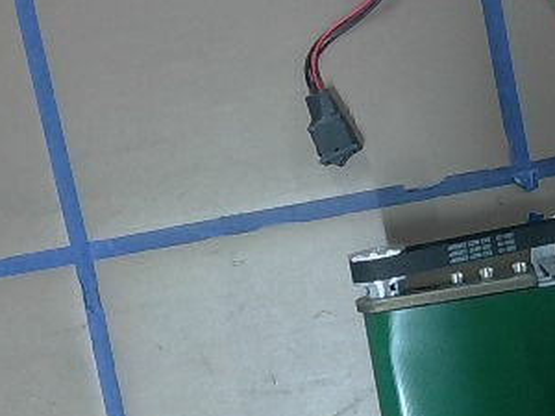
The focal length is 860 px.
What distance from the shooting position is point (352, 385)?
45.7 cm

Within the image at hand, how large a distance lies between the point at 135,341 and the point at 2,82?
154 millimetres

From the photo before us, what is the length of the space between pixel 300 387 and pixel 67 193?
0.531 feet

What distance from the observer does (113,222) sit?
0.47 meters

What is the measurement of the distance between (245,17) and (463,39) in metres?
0.11

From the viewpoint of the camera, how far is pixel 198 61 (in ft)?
1.51

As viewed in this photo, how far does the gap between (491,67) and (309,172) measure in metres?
0.11

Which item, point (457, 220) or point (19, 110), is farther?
point (19, 110)

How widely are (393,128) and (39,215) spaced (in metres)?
0.20

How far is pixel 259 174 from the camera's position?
45.8cm

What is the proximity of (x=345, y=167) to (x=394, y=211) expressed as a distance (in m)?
0.04

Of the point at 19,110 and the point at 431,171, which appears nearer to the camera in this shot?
the point at 431,171

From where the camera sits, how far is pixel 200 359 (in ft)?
1.55

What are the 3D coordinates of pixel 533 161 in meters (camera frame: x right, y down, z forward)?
(0.132, -0.024, 0.431)

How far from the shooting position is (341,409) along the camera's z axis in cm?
45.9

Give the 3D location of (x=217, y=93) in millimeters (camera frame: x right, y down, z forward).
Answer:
(-31, -60, 459)

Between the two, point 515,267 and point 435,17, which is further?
point 435,17

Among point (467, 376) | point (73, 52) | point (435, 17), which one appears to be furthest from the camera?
point (73, 52)

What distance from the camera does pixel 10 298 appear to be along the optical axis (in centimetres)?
48.9

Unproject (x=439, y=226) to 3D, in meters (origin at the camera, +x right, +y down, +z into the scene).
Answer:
(0.084, 0.010, 0.442)

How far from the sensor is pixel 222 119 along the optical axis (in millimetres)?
460

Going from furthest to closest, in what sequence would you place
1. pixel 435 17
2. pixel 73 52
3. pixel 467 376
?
pixel 73 52 > pixel 435 17 > pixel 467 376

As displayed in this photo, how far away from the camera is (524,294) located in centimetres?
36.5
